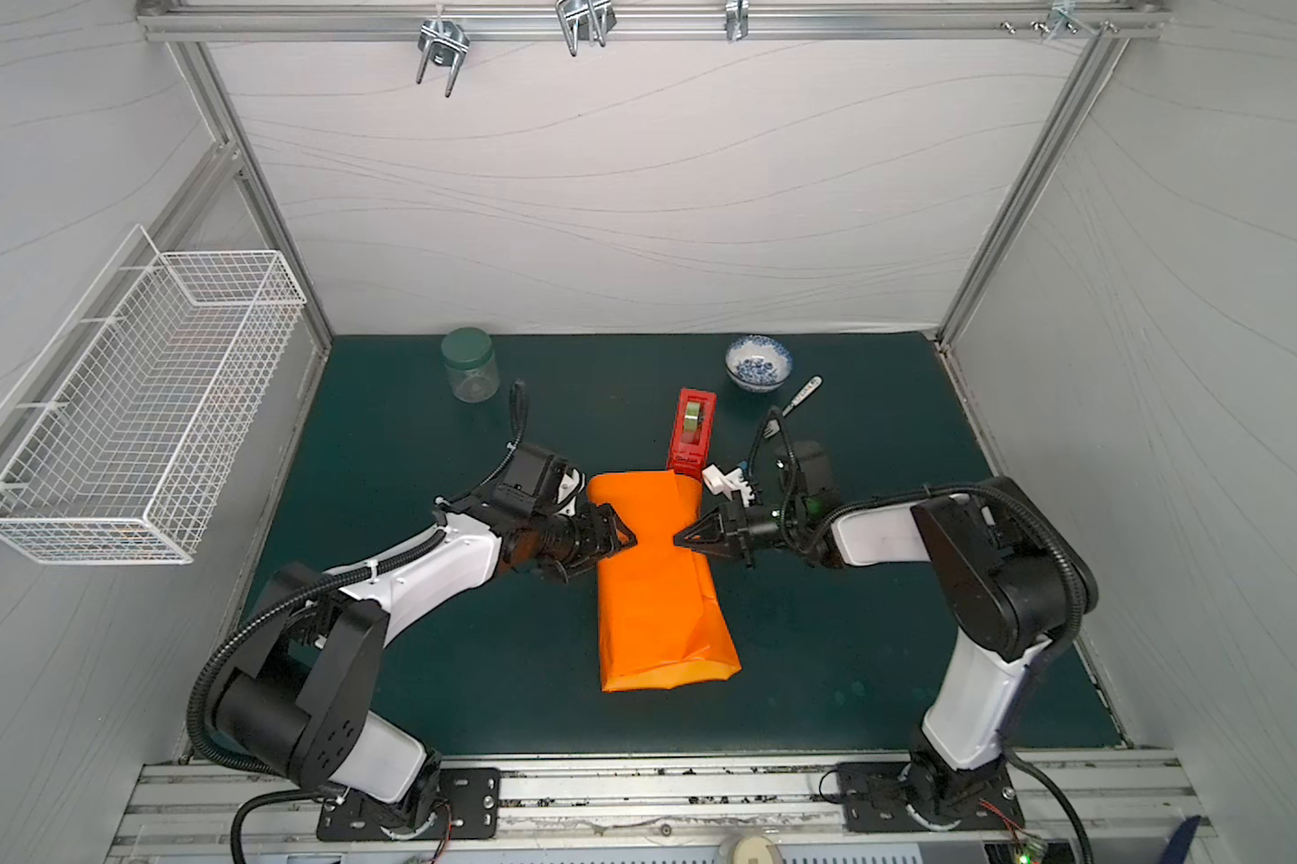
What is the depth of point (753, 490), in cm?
90.7
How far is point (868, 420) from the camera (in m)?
1.121
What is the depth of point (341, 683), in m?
0.438
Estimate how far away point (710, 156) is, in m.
0.995
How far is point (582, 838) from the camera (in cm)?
73.5
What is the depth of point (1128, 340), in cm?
85.5
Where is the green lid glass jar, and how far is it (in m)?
(468, 356), 1.078 m
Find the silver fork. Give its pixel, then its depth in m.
(771, 428), 1.115 m
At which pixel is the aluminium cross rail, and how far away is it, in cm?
(1028, 15), 81.6 cm
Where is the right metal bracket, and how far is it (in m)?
(1063, 13), 0.786 m
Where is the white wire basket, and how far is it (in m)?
(126, 438), 0.699 m
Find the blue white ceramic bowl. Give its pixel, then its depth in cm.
(757, 366), 118.6 cm
